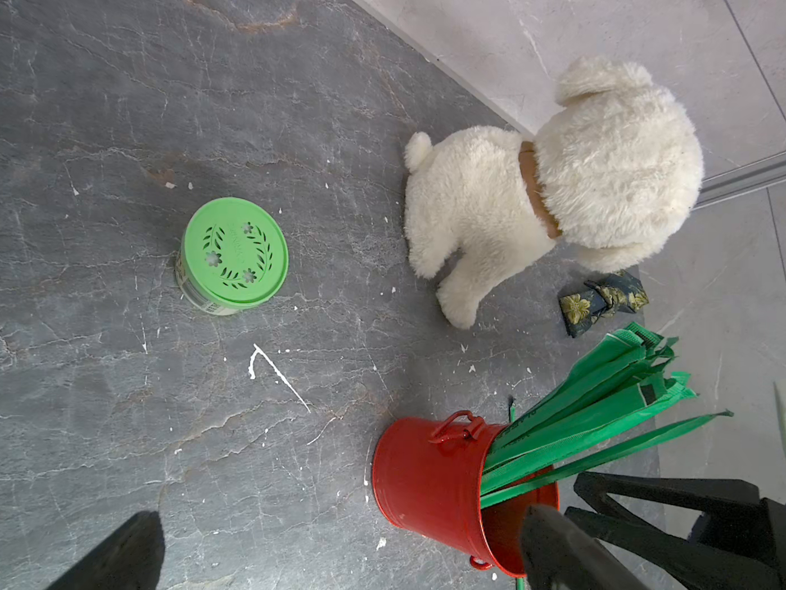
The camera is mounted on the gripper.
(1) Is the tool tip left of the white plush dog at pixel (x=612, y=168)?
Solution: Yes
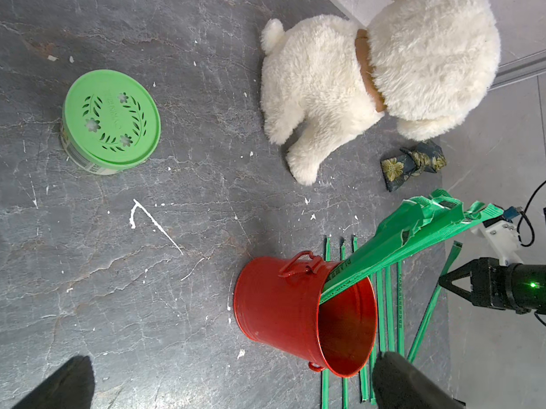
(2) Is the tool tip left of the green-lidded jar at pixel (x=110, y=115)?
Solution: No
